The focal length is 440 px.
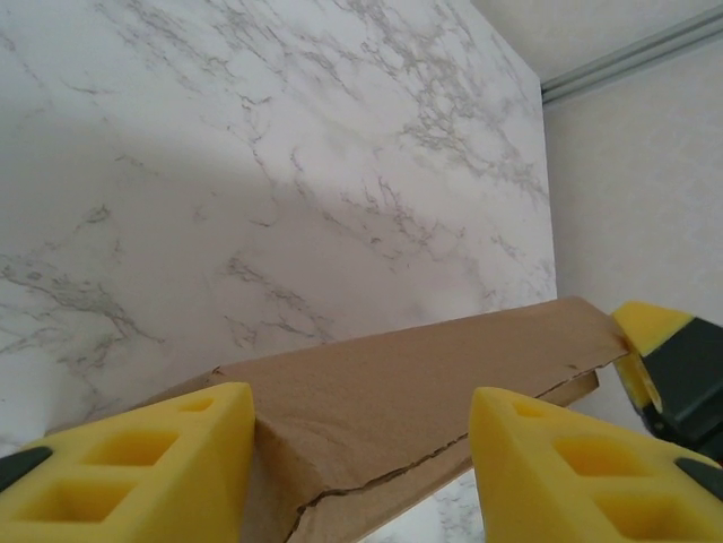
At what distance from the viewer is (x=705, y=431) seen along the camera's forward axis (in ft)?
0.75

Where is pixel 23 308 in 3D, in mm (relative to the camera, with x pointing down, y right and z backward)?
(19, -163, -212)

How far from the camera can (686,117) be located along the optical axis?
26.40 inches

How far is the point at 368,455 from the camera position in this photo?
10.3 cm

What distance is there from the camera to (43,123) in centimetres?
22.9

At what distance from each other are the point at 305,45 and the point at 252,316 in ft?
0.77

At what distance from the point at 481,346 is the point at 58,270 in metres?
0.21

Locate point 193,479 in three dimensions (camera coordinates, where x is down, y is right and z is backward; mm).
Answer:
(30, -24, -63)

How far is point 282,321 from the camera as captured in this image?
1.045 feet

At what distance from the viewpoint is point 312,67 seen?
0.38m

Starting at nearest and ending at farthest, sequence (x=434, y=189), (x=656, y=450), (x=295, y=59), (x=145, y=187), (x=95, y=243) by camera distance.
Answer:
(x=656, y=450)
(x=95, y=243)
(x=145, y=187)
(x=295, y=59)
(x=434, y=189)

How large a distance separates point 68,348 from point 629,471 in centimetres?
24.7

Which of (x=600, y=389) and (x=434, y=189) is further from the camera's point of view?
(x=600, y=389)

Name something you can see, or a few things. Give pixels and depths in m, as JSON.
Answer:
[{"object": "box", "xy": [407, 385], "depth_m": 0.138}]

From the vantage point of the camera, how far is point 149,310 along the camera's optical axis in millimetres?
254

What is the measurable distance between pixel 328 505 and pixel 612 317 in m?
0.24

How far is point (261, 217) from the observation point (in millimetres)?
318

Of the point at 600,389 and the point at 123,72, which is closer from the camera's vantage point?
the point at 123,72
